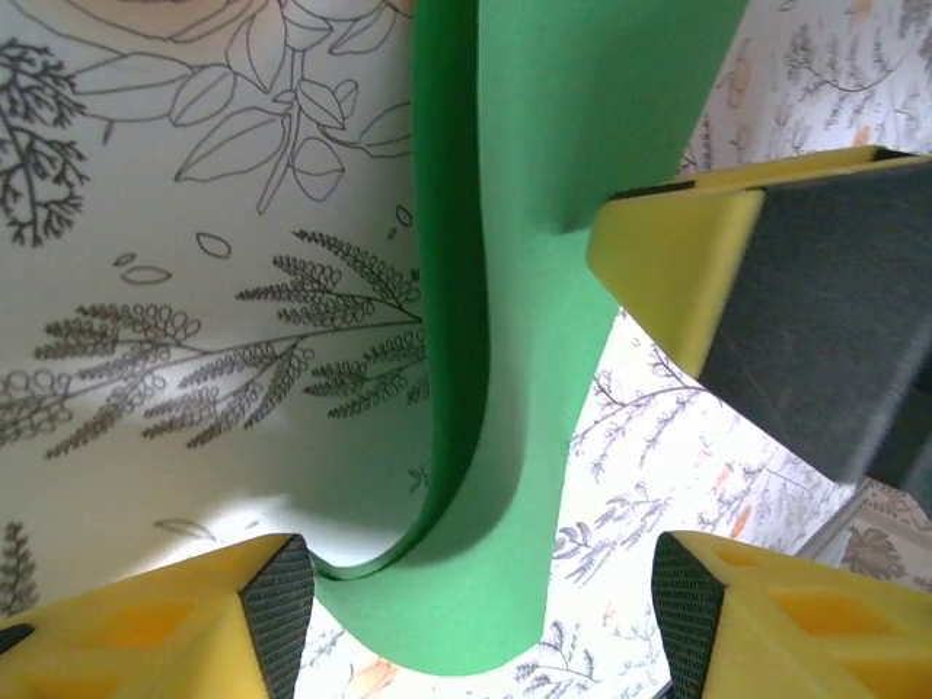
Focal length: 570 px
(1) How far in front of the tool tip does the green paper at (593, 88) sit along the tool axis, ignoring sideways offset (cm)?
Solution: roughly 7 centimeters
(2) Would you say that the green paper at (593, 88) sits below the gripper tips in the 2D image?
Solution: no
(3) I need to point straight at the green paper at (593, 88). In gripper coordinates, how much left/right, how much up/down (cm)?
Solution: right: 2 centimeters, up: 7 centimeters
